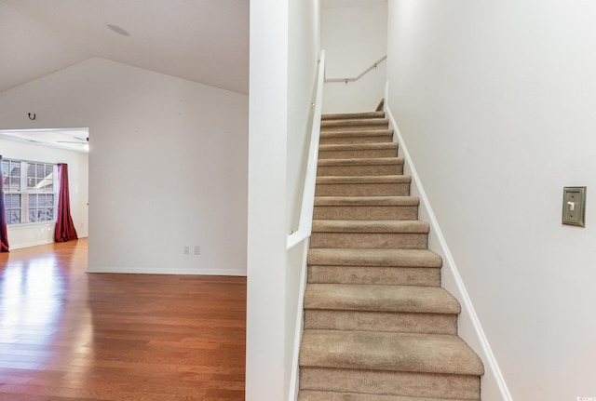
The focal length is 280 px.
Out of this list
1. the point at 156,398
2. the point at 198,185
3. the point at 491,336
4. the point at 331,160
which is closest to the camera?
the point at 491,336

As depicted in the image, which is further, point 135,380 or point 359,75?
point 359,75

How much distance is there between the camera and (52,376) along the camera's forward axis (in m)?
1.80

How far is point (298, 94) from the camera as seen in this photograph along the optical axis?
5.27 ft

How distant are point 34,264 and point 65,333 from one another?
3.41 metres

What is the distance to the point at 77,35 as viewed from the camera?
3498 millimetres

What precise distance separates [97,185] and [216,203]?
1911 millimetres

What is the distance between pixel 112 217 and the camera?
429 centimetres

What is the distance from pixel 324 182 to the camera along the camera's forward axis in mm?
2535

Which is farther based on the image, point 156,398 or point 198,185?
point 198,185

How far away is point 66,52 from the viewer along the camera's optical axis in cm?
396

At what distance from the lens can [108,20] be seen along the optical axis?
9.75 feet

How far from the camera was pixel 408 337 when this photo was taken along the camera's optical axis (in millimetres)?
1496

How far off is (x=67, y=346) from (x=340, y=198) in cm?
244

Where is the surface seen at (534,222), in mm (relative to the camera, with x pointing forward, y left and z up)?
(1049, -894, -85)

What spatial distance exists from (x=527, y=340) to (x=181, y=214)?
4.15m

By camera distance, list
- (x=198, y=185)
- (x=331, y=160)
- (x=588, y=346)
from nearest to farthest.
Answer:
(x=588, y=346)
(x=331, y=160)
(x=198, y=185)

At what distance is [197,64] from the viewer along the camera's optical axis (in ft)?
11.8

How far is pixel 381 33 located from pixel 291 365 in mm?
5247

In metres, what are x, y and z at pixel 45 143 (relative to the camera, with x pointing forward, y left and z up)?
(6.36, 5.81, 1.31)

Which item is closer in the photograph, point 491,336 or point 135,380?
point 491,336

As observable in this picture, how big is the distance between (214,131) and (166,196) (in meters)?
1.24

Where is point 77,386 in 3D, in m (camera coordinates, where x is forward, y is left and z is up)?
(1.71, 1.36, -1.15)
